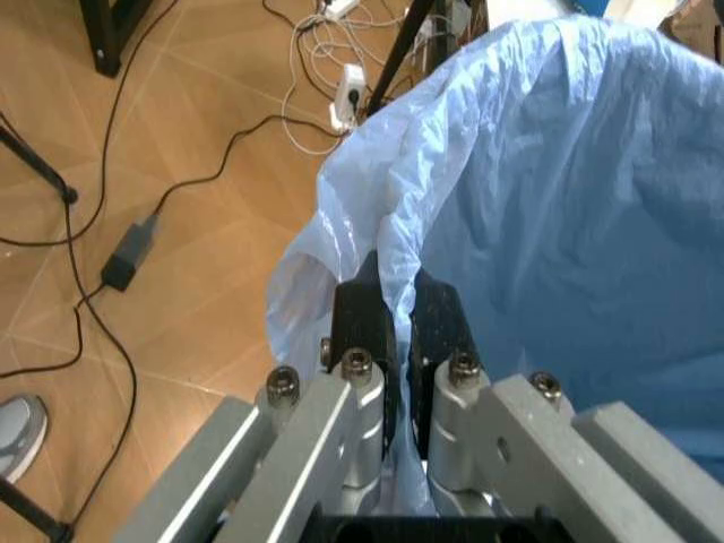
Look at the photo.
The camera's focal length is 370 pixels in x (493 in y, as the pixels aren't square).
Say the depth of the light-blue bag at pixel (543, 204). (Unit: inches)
7in

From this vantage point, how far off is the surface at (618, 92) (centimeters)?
15cm

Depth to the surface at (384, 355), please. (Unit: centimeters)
9cm

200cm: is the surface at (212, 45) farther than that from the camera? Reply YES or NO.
NO

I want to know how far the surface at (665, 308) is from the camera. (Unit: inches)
7in

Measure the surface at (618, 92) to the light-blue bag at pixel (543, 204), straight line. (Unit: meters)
0.05m

